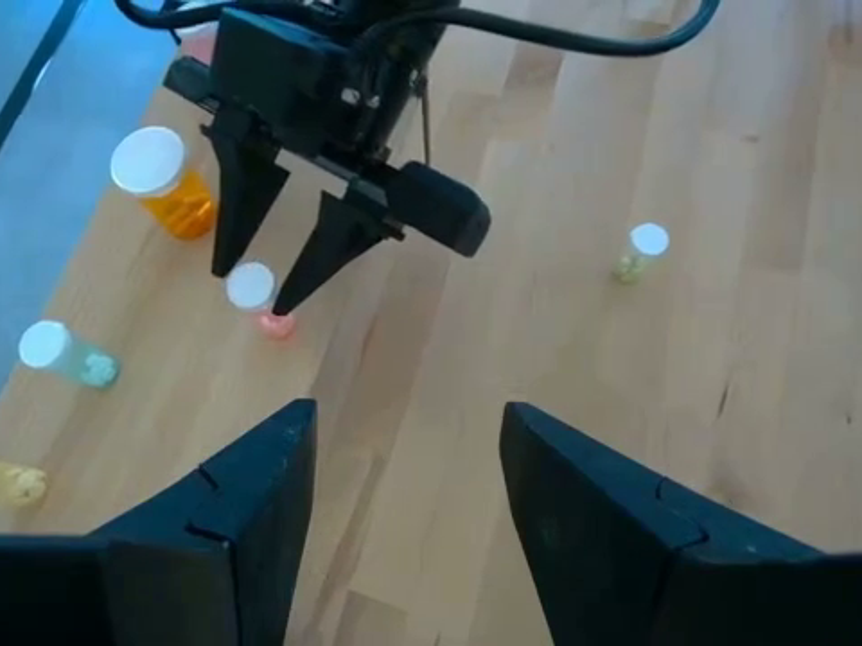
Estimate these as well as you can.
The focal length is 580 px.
Input: In a coordinate system for this image where y increases upward, would the orange bottle seen at (167,180) get a higher y value than the cap seen at (250,284)?
Output: Yes
Input: To come at the orange bottle seen at (167,180) from its side facing away from the gripper, should you approach it from its left or right, in the camera's view?
Output: Left
Input: Do you agree or disagree: the gripper isn't to the right of the orange bottle seen at (167,180) in the wrist camera image.
Output: Disagree
